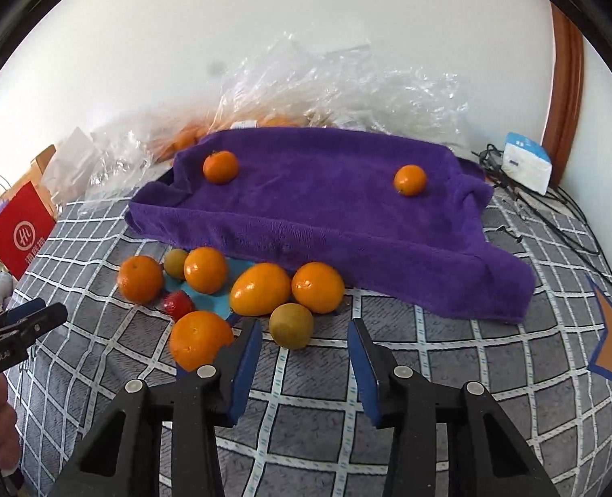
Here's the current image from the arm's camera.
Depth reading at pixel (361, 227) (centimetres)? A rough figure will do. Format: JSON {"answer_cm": 20}
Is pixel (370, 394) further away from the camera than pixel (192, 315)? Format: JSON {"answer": false}
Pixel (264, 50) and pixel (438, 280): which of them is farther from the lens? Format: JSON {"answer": "pixel (264, 50)"}
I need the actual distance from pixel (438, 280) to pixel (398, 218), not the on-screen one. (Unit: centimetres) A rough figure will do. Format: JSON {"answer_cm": 8}
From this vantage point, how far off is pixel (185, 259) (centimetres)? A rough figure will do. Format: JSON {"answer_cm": 18}
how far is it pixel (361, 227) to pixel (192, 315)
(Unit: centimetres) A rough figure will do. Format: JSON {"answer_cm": 15}
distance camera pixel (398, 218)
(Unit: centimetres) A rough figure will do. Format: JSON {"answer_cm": 21}
